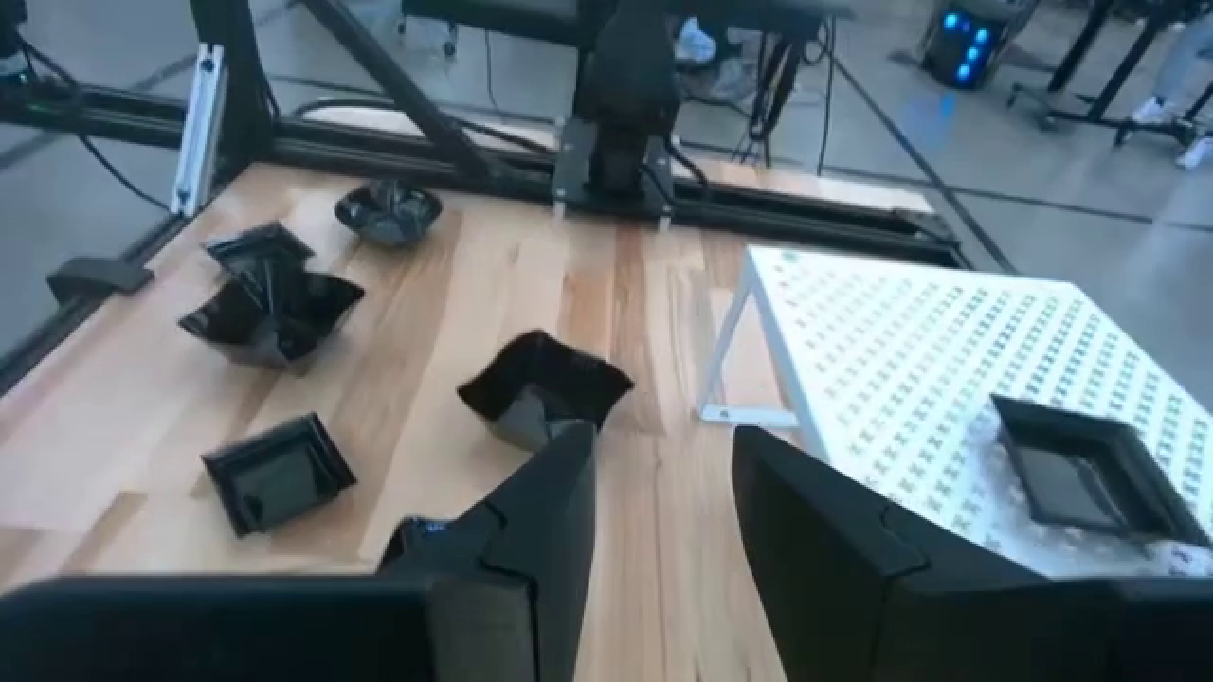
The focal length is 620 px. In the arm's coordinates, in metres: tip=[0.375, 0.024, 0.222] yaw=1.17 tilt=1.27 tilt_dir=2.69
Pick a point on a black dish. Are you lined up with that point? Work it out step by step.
Black dish: pixel (279, 472)
Going straight down, the gripper lands: below the picture
Offset right in the picture ≈ -0.164 m
Offset up in the picture ≈ 0.154 m
Picture right, in the arm's axes = (cos(yaw), sin(yaw)) = (cos(1.17), sin(1.17)) = (0.390, 0.921)
Picture up, in the arm's axes = (-sin(yaw), cos(yaw)) = (-0.921, 0.390)
Move = offset right * picture right + offset up * picture up = -0.164 * (0.390, 0.921) + 0.154 * (-0.921, 0.390) = (-0.206, -0.091) m
New position = tip + move = (0.375, 0.024) + (-0.206, -0.091) = (0.169, -0.067) m
Length of the move = sqrt((-0.206)^2 + (-0.091)^2) = 0.225 m
Lined up (within 0.02 m)? 0.225 >= 0.02, so no
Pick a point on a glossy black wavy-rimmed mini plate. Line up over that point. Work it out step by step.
Glossy black wavy-rimmed mini plate: pixel (544, 387)
Going straight down, the gripper lands: below the picture
Offset right in the picture ≈ -0.020 m
Offset up in the picture ≈ 0.230 m
Picture right, in the arm's axes = (cos(yaw), sin(yaw)) = (cos(1.17), sin(1.17)) = (0.390, 0.921)
Picture up, in the arm's axes = (-sin(yaw), cos(yaw)) = (-0.921, 0.390)
Move = offset right * picture right + offset up * picture up = -0.020 * (0.390, 0.921) + 0.230 * (-0.921, 0.390) = (-0.220, 0.071) m
New position = tip + move = (0.375, 0.024) + (-0.220, 0.071) = (0.155, 0.095) m
Length of the move = sqrt((-0.220)^2 + 0.071^2) = 0.231 m
Already lined up (within 0.02 m)? 0.231 >= 0.02, so no
